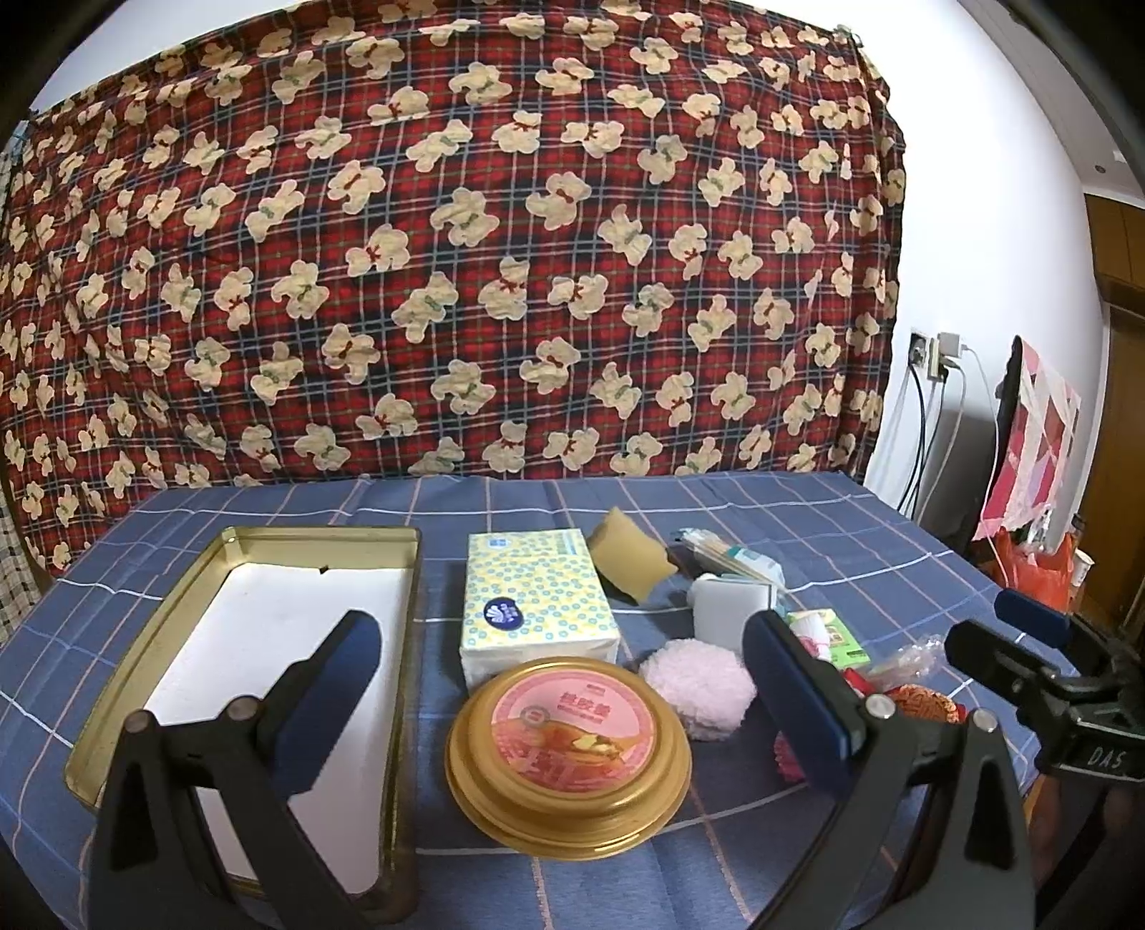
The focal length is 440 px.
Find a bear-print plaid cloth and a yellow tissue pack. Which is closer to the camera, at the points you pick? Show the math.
Bear-print plaid cloth: pixel (459, 272), depth ~ 44.0 cm
Yellow tissue pack: pixel (537, 607), depth ~ 25.7 cm
Compare the depths: 25.7 < 44.0
Closer: yellow tissue pack
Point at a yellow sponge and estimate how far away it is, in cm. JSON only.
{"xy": [630, 561], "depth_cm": 33.2}
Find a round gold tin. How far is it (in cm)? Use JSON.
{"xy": [569, 743], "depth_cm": 16.9}
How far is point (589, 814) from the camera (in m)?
0.136
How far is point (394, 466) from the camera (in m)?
0.536
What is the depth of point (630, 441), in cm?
60.1
